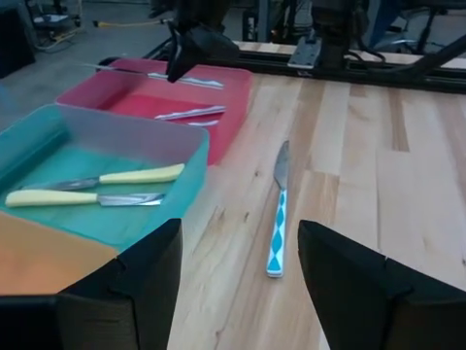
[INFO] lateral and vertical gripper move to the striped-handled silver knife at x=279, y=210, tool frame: right: 6 centimeters, down: 10 centimeters
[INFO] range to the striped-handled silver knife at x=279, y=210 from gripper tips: 25 centimeters
